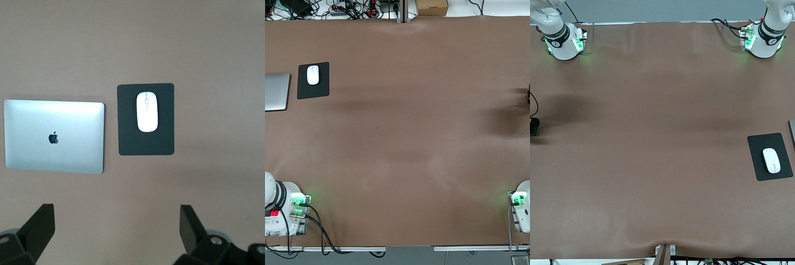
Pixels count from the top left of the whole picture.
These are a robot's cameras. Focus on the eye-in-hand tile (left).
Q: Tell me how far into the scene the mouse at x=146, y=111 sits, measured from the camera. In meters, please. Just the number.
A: 0.605
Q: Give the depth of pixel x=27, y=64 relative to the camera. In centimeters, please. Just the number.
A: 62.6
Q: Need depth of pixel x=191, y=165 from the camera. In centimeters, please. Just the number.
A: 63.4
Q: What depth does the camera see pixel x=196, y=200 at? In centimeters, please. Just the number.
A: 64.3
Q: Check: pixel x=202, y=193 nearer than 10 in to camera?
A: No
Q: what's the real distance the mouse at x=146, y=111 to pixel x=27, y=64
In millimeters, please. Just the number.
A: 378
